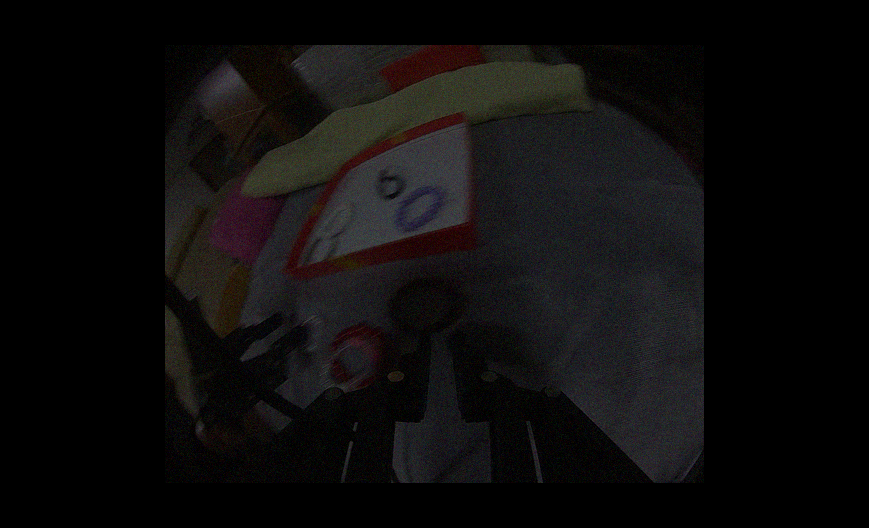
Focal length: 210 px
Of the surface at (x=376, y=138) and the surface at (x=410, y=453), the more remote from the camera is the surface at (x=376, y=138).
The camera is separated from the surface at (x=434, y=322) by 14.6 cm.
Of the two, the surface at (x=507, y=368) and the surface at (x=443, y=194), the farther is the surface at (x=443, y=194).
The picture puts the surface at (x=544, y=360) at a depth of 10.6 cm.
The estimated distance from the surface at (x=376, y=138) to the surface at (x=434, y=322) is 36.8 cm.
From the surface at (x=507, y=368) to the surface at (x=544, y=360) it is 2.4 cm.
